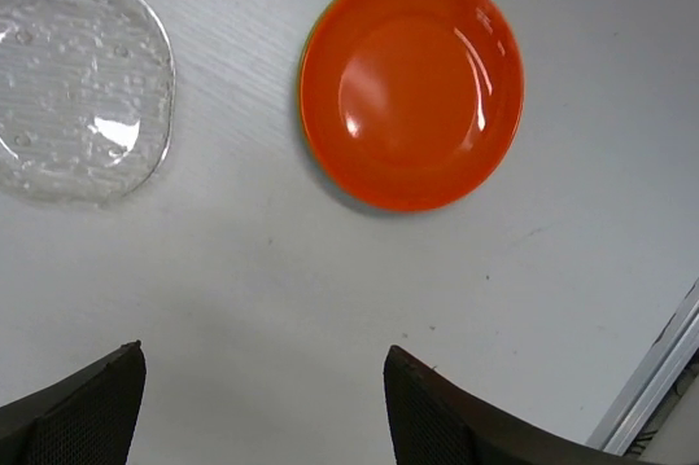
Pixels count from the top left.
Which side of the frame, right or left, is free of the metal strip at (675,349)?
left
Judged from the camera's view, is the sentence 'the metal strip is not on the gripper's left' false or true?
true
